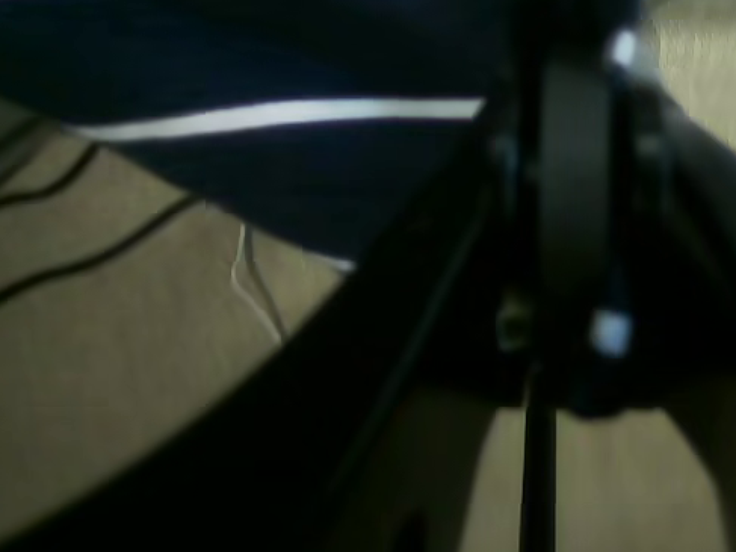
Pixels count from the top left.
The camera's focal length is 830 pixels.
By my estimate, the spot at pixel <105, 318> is 1.29 metres from the camera.
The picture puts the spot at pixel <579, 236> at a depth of 0.09 metres.
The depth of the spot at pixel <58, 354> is 1.34 metres.
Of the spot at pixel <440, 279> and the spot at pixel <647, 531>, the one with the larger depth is the spot at pixel <647, 531>.
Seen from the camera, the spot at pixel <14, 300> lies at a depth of 1.30 metres.
